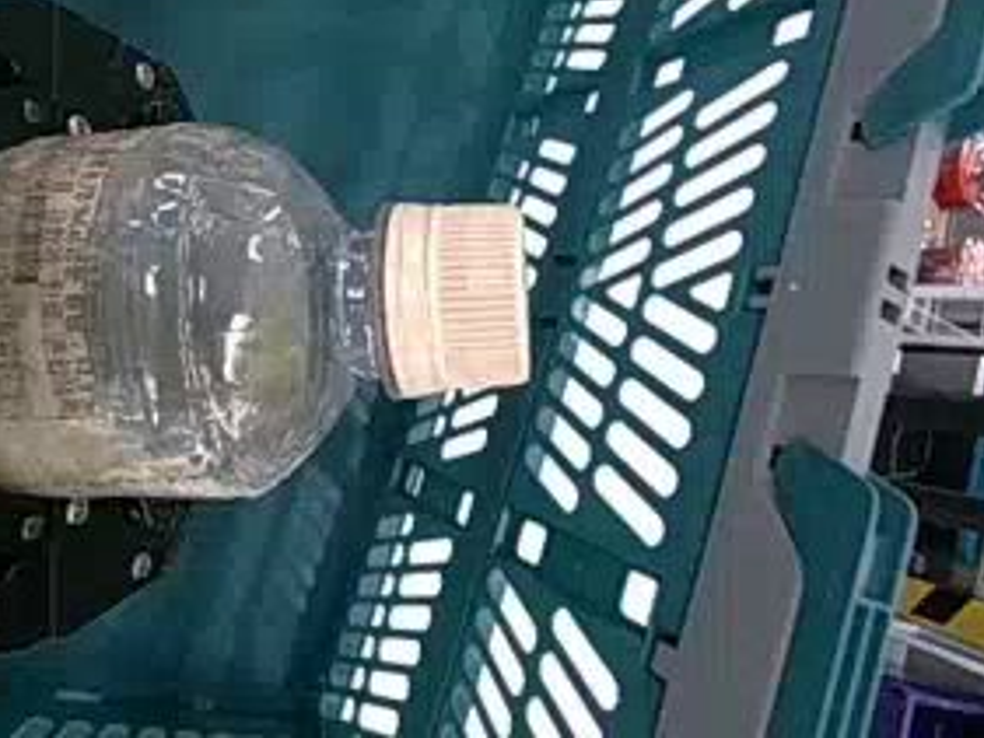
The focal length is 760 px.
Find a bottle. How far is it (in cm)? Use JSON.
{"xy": [131, 309], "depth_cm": 12.0}
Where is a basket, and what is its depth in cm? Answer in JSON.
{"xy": [583, 554], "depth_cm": 22.4}
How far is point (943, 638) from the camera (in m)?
1.659
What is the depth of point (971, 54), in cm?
16.7
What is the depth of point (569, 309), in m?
0.271
